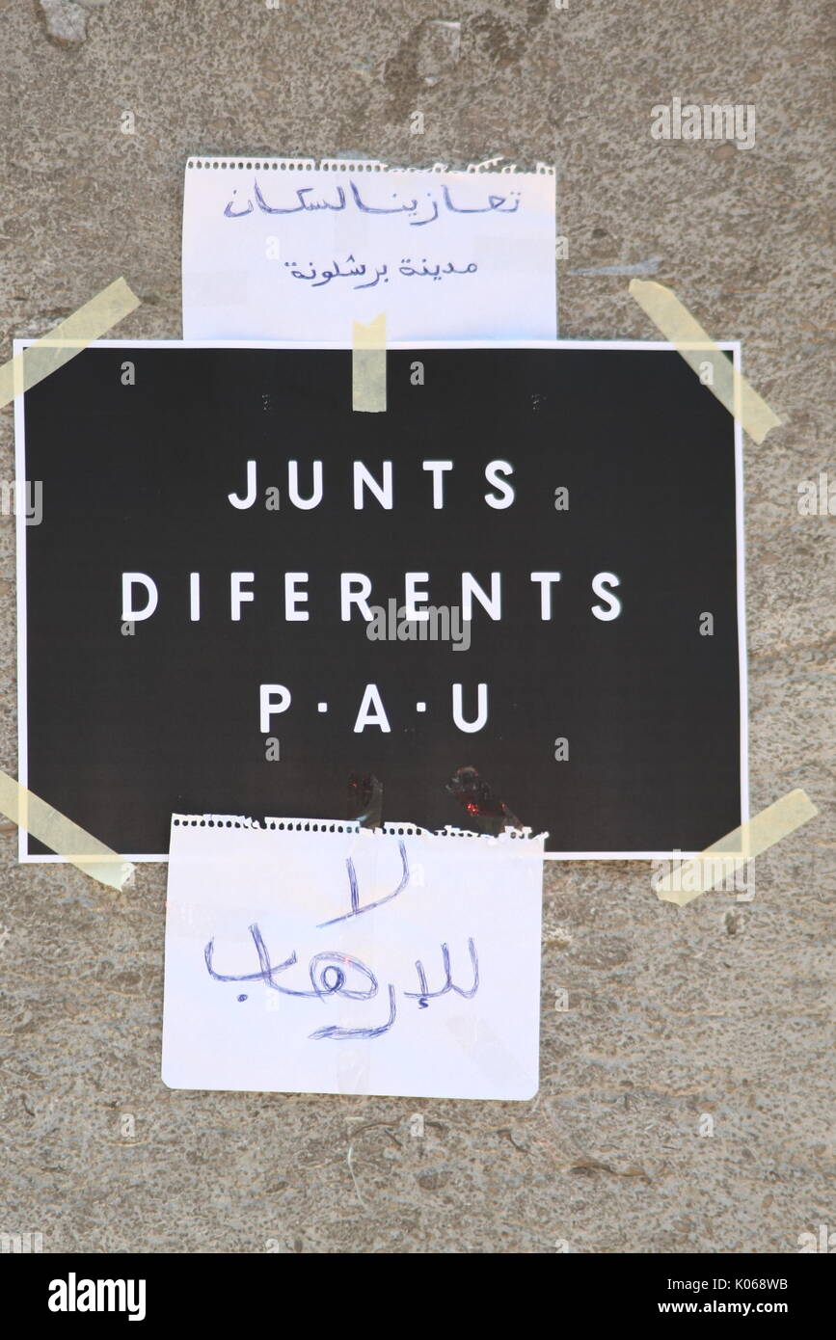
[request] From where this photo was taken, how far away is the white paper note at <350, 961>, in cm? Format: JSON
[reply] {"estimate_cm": 83.7}
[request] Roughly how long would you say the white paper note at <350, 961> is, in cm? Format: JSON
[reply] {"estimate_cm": 21.4}
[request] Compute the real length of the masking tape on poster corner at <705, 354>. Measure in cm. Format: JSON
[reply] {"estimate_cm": 11.7}
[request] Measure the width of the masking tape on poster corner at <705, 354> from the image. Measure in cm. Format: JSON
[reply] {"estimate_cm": 2.1}
